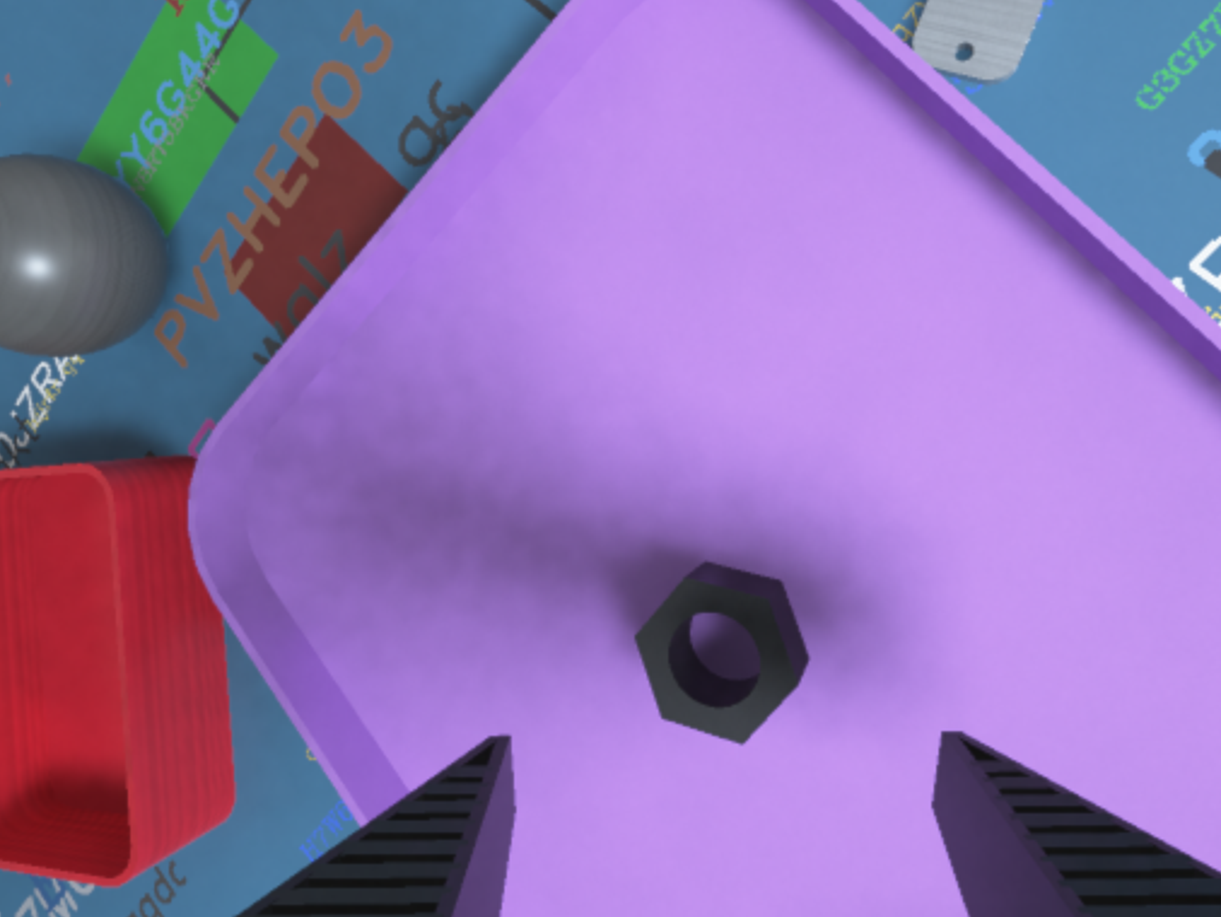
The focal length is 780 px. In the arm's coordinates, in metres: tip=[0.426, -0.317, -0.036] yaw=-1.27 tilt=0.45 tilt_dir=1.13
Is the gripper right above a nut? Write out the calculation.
Nut: at (696, 681)
Spot straight below the gripper: (767, 691)
Offset right in the picture: about -0.018 m
Offset up in the picture: about -0.003 m
Picture right, in the arm's axes = (cos(yaw), sin(yaw)) = (cos(-1.27), sin(-1.27)) = (0.296, -0.955)
Picture up, in the arm's axes = (-sin(yaw), cos(yaw)) = (0.955, 0.296)
Move = offset right * picture right + offset up * picture up = -0.018 * (0.296, -0.955) + (-0.003) * (0.955, 0.296) = (-0.008, 0.016) m
Target = tip + move = (0.426, -0.317) + (-0.008, 0.016) = (0.418, -0.301) m
Length of the move = sqrt((-0.008)^2 + 0.016^2) = 0.018 m
Lined up (within 0.02 m)? 0.018 < 0.02, so yes
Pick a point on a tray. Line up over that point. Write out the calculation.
Tray: at (819, 421)
Spot straight below the gripper: (767, 691)
Offset right in the picture: about 0.009 m
Offset up in the picture: about 0.056 m
Picture right, in the arm's axes = (cos(yaw), sin(yaw)) = (cos(-1.27), sin(-1.27)) = (0.296, -0.955)
Picture up, in the arm's axes = (-sin(yaw), cos(yaw)) = (0.955, 0.296)
Move = offset right * picture right + offset up * picture up = 0.009 * (0.296, -0.955) + 0.056 * (0.955, 0.296) = (0.056, 0.008) m
Target = tip + move = (0.426, -0.317) + (0.056, 0.008) = (0.482, -0.309) m
Length of the move = sqrt(0.056^2 + 0.008^2) = 0.057 m
Lined up already (within 0.02 m)? 0.057 >= 0.02, so no
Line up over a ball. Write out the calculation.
Ball: at (63, 257)
Spot straight below the gripper: (767, 691)
Offset right in the picture: about -0.179 m
Offset up in the picture: about 0.099 m
Picture right, in the arm's axes = (cos(yaw), sin(yaw)) = (cos(-1.27), sin(-1.27)) = (0.296, -0.955)
Picture up, in the arm's axes = (-sin(yaw), cos(yaw)) = (0.955, 0.296)
Move = offset right * picture right + offset up * picture up = -0.179 * (0.296, -0.955) + 0.099 * (0.955, 0.296) = (0.042, 0.200) m
Target = tip + move = (0.426, -0.317) + (0.042, 0.200) = (0.468, -0.117) m
Length of the move = sqrt(0.042^2 + 0.200^2) = 0.204 m
Lined up already (within 0.02 m)? 0.204 >= 0.02, so no
